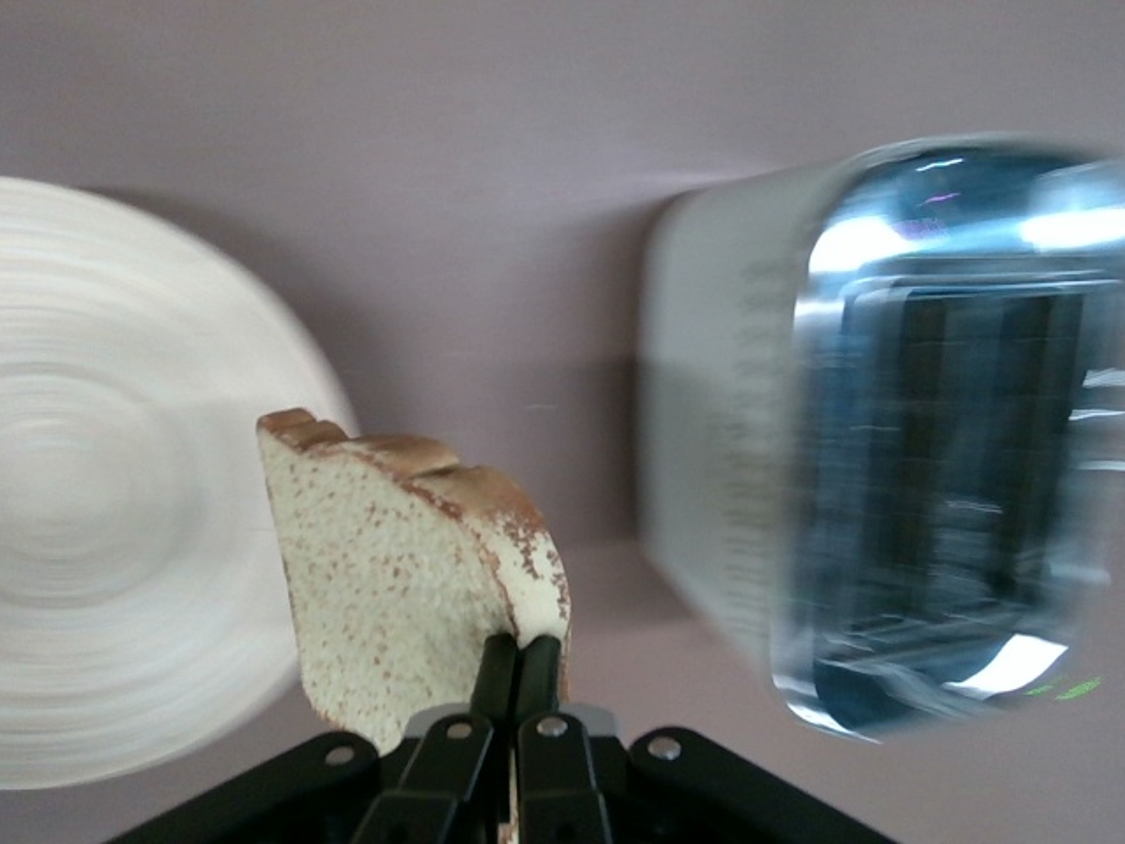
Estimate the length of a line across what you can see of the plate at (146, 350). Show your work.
True span ≈ 28.2 cm
Edges: (175, 229), (175, 755)
Apparent span = 755 − 229 = 526 px
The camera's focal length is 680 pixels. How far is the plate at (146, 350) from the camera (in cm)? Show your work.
Distance from the camera = focal length × true span ÷ apparent span = 680 × 28.2 ÷ 526 = 36.5 cm
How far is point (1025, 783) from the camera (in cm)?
58.9
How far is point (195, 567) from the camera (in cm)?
37.5
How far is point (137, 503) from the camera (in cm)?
36.8
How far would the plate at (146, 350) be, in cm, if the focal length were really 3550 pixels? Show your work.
Distance from the camera = focal length × true span ÷ apparent span = 3550 × 28.2 ÷ 526 = 190.3 cm
